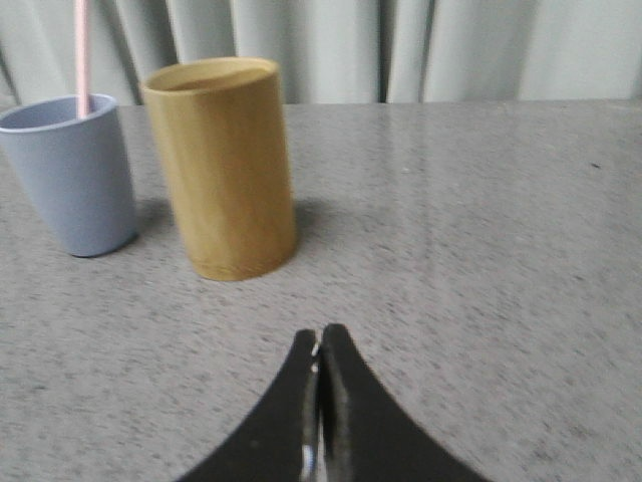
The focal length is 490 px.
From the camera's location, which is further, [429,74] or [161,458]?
[429,74]

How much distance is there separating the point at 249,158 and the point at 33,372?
0.167 m

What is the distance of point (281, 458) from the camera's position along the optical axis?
6.5cm

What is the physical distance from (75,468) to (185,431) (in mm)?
48

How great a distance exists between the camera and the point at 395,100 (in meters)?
0.633

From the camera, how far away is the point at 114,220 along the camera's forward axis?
0.363 meters

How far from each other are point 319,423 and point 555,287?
0.252 m

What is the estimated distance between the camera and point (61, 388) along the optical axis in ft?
0.863

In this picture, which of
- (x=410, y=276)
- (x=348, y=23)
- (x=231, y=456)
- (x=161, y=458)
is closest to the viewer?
(x=231, y=456)

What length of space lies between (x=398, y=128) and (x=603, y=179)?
21.4cm

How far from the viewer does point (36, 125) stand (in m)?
0.359

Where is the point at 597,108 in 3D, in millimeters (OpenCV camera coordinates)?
(308, -133, 550)

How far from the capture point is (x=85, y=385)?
26.3 cm

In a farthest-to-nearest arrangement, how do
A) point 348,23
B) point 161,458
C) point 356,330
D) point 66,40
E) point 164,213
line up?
point 66,40 > point 348,23 > point 164,213 > point 356,330 > point 161,458

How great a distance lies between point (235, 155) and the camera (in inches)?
11.06

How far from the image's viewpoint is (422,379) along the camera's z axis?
0.248 meters

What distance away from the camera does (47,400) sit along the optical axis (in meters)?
0.256

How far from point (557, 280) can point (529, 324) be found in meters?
0.047

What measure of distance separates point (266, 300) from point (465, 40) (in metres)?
0.431

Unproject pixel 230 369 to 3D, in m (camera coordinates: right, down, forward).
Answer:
(-0.047, 0.074, 0.263)

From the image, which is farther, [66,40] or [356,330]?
[66,40]

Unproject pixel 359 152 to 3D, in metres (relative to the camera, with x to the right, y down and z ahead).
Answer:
(0.042, -0.079, 0.503)
